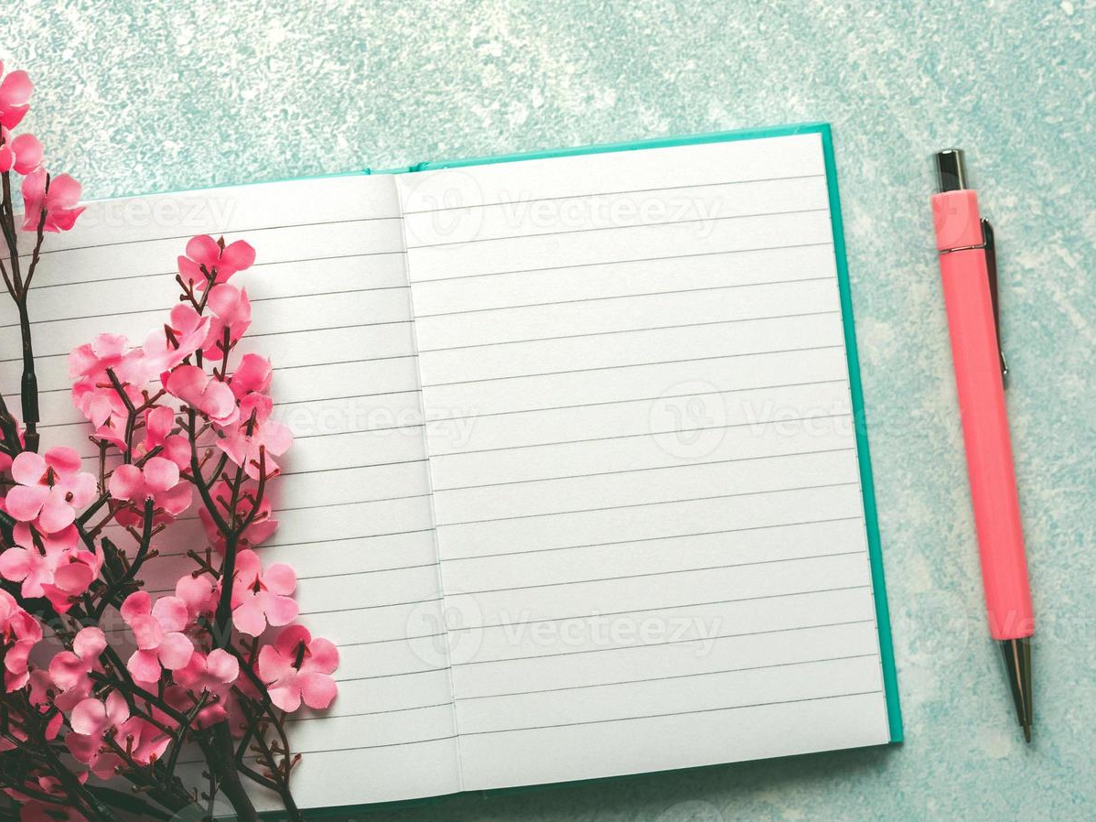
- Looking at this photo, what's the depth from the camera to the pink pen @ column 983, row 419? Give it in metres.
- 0.31 metres
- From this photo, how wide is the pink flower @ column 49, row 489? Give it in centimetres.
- 2 centimetres
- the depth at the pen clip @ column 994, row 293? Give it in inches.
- 13 inches
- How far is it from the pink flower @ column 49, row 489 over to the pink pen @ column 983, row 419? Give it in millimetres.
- 217 millimetres
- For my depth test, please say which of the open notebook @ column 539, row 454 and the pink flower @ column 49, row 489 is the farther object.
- the open notebook
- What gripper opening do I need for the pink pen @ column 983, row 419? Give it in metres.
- 0.01 metres
